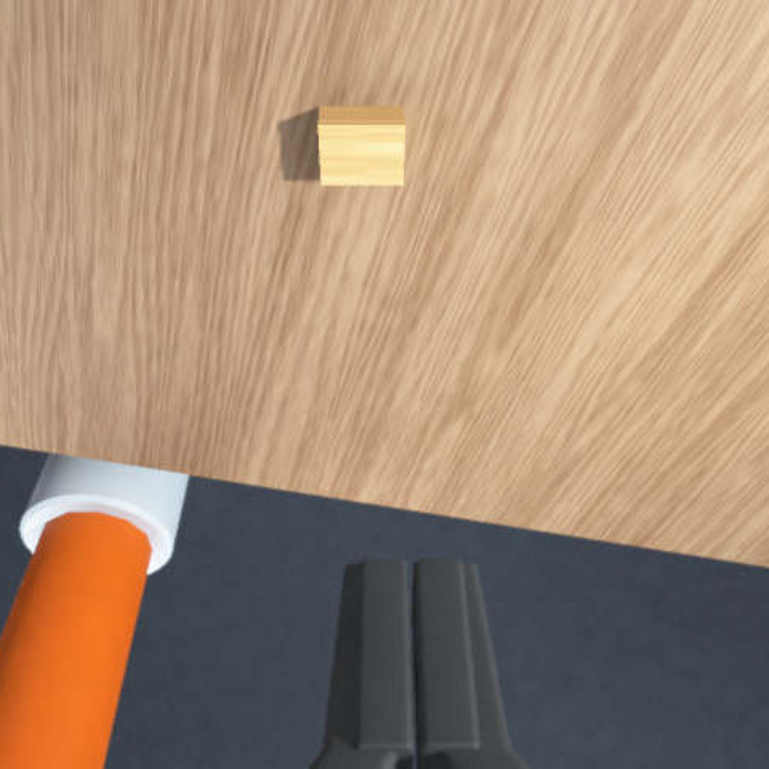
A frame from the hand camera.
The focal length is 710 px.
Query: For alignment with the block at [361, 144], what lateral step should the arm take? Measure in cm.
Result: left by 1.3 cm
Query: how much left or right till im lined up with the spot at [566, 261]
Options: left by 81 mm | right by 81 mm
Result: right by 81 mm
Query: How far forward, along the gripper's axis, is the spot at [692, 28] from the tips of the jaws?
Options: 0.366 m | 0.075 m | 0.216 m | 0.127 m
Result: 0.216 m
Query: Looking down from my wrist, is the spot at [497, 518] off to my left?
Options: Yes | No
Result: No
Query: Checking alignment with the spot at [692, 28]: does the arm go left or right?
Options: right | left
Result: right
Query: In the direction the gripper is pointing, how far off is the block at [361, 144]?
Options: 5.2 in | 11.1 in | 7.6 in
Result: 7.6 in
